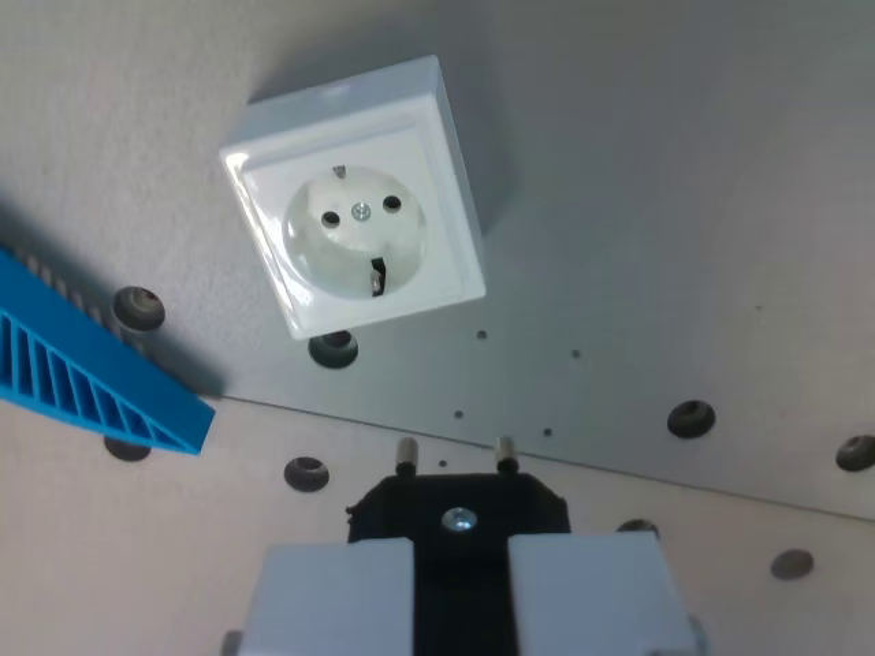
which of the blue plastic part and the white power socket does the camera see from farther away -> the blue plastic part
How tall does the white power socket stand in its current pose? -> 4.9 centimeters
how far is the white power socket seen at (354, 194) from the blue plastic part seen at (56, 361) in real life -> 11.6 centimeters
